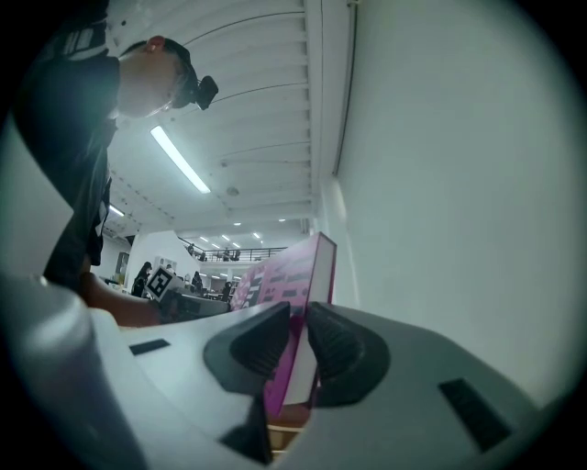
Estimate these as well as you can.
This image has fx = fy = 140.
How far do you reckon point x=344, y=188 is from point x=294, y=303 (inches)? Close to 60.0 in.
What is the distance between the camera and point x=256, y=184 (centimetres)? About 223.9 cm from the camera.
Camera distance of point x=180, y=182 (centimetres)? I'd say 192.8 cm.
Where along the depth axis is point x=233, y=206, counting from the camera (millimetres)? Its depth is about 2735 mm.
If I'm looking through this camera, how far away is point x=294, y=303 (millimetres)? Approximately 119 mm.
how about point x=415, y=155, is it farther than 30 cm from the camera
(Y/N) Y
